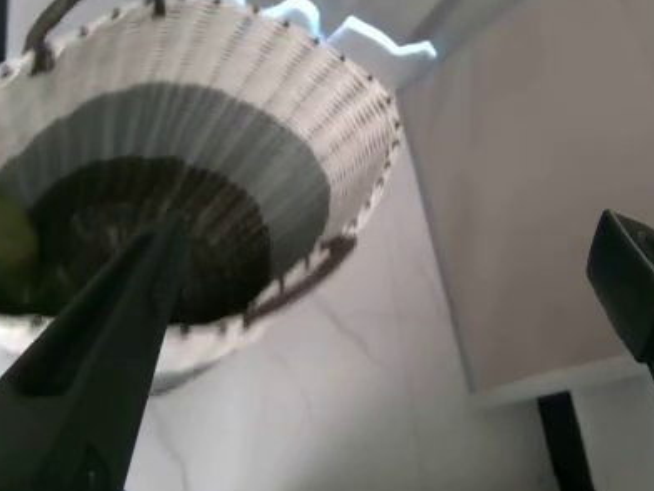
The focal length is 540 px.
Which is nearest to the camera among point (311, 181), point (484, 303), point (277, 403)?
point (311, 181)

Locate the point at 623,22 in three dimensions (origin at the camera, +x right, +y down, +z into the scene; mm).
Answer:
(545, -411, 960)

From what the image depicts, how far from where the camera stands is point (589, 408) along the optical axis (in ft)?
3.53

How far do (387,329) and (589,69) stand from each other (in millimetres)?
637

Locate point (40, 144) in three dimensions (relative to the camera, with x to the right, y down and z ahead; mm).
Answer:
(-300, -106, 575)

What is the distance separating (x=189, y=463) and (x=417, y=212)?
0.72 meters

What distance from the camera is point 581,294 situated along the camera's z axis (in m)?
0.97

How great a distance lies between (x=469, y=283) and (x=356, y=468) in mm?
457

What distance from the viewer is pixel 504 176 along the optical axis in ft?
3.69

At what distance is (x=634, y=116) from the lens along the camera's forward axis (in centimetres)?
92.4

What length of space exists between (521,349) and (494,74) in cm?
60.3

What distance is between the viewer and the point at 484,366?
1.11m

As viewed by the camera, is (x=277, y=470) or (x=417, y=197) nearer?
(x=277, y=470)

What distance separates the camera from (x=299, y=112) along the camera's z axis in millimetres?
712

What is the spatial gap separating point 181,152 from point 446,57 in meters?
0.81

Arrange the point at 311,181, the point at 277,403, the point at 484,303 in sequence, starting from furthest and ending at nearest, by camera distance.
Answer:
the point at 484,303 > the point at 277,403 > the point at 311,181

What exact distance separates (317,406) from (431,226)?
0.52m

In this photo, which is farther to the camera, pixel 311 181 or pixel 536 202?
pixel 536 202

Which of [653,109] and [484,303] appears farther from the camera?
[484,303]

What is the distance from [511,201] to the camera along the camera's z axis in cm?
110.6

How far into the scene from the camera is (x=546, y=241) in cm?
103.5

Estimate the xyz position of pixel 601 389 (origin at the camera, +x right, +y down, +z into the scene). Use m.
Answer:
(0.548, 0.288, 1.050)

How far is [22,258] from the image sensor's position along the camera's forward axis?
474 mm
